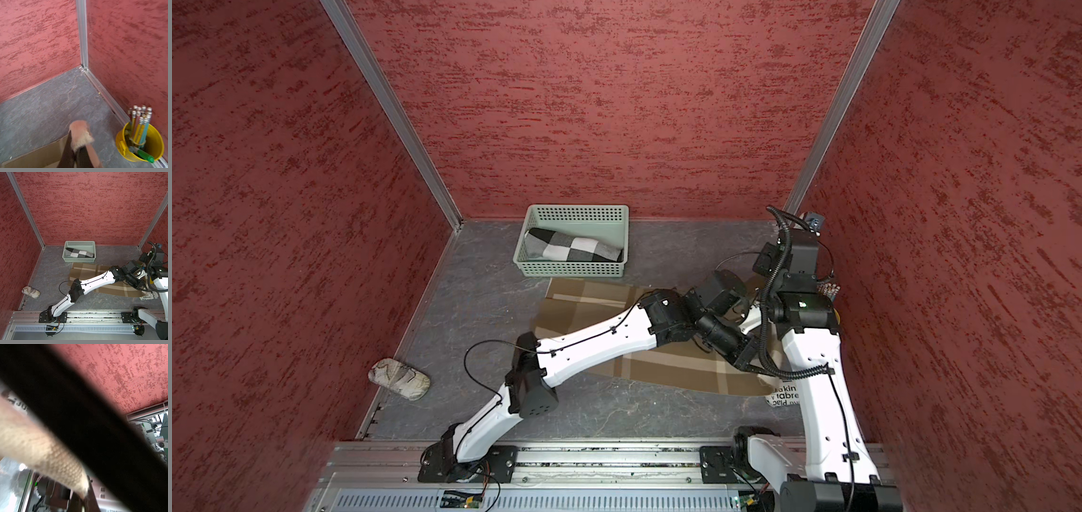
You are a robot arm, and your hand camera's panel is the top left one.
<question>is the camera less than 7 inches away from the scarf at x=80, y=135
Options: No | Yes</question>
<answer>Yes</answer>
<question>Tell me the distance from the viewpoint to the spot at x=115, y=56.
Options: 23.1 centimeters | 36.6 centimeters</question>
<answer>36.6 centimeters</answer>
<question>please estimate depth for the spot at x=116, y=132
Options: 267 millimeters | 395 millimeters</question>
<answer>395 millimeters</answer>
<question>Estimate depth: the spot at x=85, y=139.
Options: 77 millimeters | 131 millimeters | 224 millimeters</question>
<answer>77 millimeters</answer>
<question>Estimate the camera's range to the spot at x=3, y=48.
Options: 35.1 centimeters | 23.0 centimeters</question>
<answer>35.1 centimeters</answer>
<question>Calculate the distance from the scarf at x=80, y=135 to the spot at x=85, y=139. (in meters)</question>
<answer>0.005 meters</answer>
